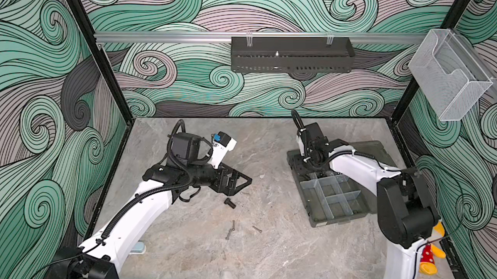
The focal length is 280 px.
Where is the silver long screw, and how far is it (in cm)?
(234, 222), 93.2 cm
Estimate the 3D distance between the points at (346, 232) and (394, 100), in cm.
63.6
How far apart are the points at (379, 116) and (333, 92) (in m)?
0.266
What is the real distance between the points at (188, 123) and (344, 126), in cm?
67.8
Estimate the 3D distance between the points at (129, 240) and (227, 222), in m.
0.491
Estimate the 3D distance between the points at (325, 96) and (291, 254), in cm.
66.6
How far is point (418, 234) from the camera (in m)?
0.553
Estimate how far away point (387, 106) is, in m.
1.237
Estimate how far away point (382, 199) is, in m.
0.534
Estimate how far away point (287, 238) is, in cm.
89.8
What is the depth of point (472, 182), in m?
0.862
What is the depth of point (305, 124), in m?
1.227
